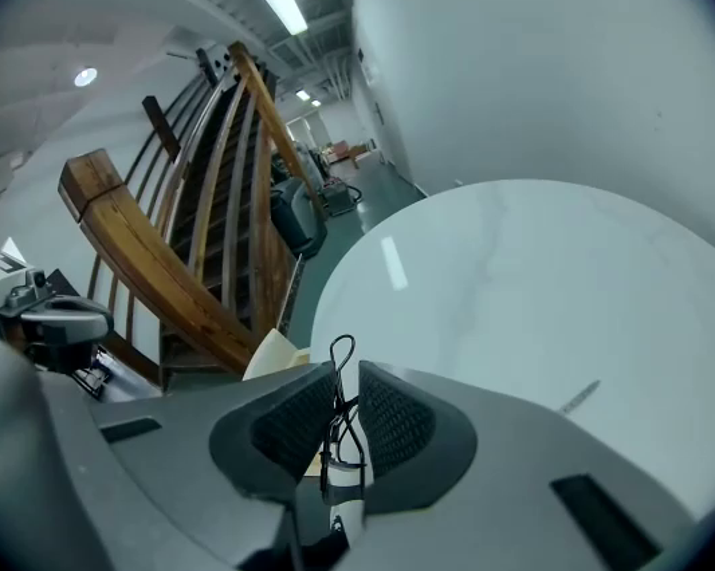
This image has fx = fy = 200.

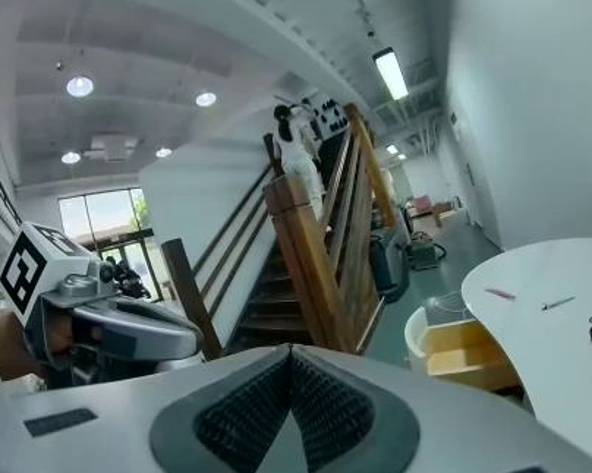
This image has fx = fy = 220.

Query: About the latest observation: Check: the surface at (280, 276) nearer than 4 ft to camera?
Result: no
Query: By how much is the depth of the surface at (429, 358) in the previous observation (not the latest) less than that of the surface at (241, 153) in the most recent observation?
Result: 9.0 ft
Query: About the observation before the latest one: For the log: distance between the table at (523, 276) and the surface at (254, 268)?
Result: approximately 4.3 ft
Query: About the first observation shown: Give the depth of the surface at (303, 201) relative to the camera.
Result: approximately 6.0 ft
